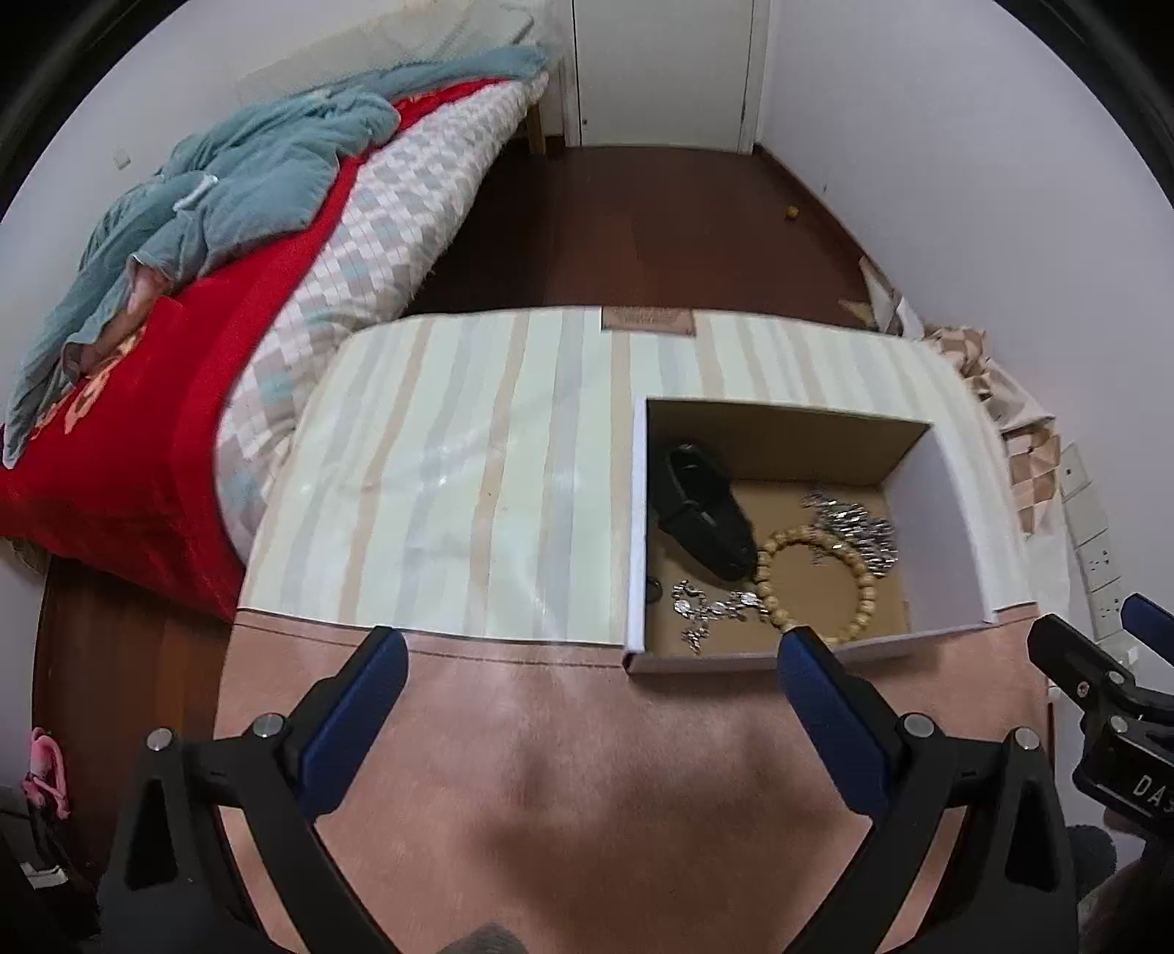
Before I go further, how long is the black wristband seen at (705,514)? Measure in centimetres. My estimate is 7.8 centimetres.
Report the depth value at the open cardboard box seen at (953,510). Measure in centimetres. 18.0 centimetres or so.
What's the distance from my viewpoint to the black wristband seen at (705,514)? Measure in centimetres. Somewhere near 20.8 centimetres.
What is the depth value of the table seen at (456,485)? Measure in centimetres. About 26.6 centimetres.
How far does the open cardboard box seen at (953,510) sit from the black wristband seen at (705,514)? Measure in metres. The distance is about 0.139 metres.
